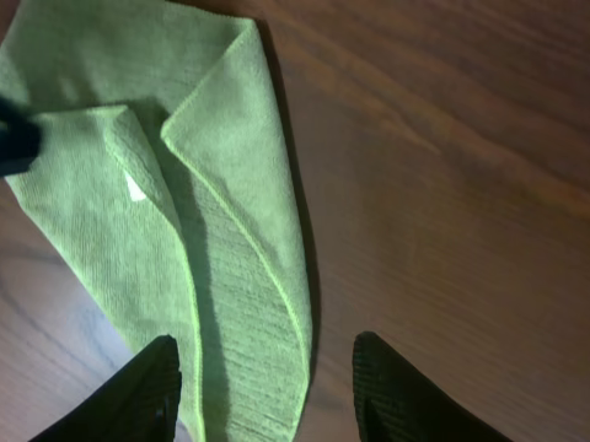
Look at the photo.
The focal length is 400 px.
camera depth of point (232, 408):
284 mm
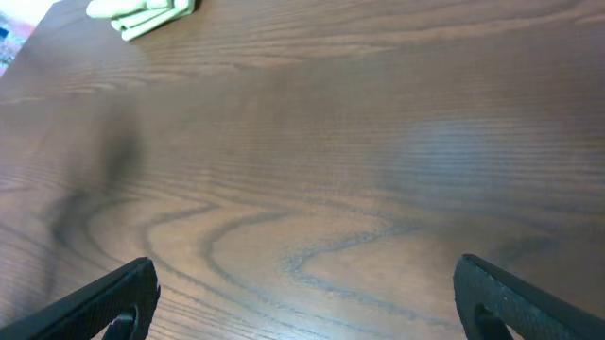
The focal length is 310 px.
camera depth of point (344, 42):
340 mm
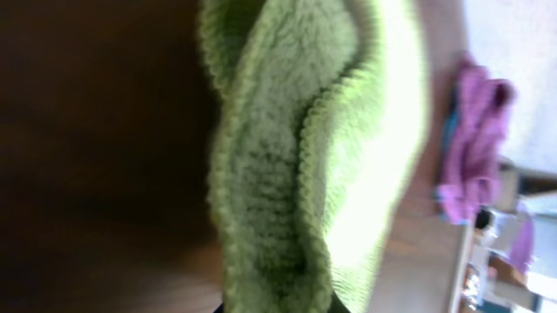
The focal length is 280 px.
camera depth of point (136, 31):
74 mm
